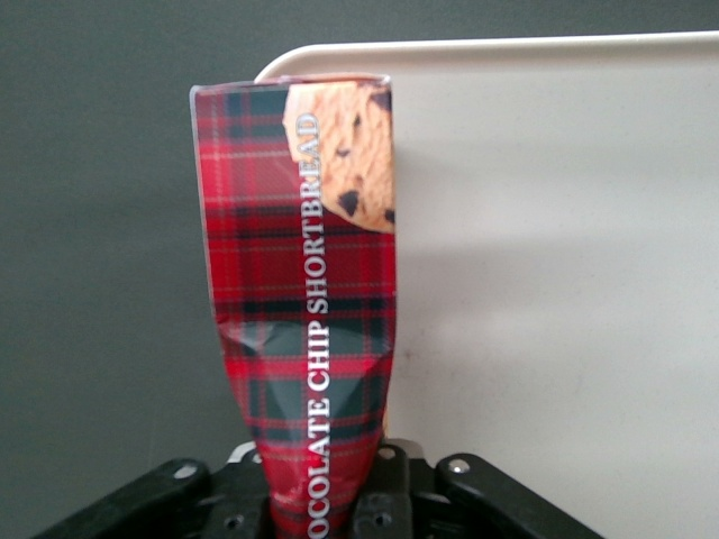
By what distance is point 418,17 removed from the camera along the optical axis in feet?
0.535

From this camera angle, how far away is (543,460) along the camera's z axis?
19.7cm

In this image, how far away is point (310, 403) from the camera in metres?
0.088

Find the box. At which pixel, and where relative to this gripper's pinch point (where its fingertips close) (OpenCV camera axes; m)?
(306, 326), offset (0.001, -0.042, -0.075)

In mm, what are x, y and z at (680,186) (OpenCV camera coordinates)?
(124, -35, 169)

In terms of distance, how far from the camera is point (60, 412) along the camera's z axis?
0.701 ft

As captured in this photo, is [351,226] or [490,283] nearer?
[351,226]

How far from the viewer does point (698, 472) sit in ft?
0.634

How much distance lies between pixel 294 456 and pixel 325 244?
43mm

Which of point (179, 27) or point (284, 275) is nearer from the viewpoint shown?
point (284, 275)

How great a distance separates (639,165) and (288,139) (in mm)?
148

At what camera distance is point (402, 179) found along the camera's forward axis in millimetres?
174

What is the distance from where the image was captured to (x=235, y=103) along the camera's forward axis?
0.084 meters

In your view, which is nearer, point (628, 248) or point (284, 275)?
point (284, 275)

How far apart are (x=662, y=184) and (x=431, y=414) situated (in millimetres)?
133

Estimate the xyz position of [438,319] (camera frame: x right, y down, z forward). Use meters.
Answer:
(0.032, 0.019, 0.185)

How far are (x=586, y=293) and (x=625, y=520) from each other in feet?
0.366

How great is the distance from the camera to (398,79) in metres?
0.165
